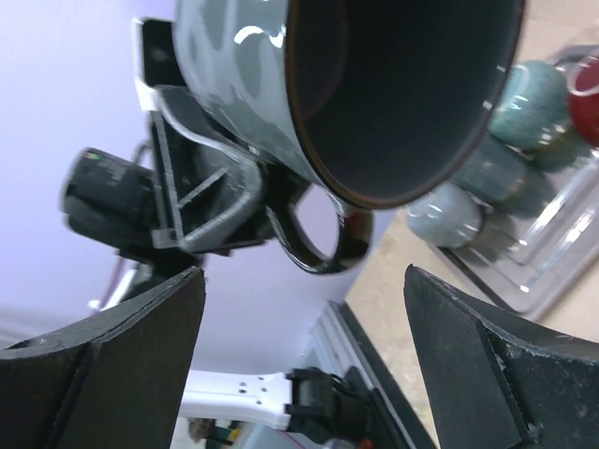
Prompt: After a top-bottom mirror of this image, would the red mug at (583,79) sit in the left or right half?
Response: Right

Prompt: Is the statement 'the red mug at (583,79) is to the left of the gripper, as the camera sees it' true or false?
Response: False

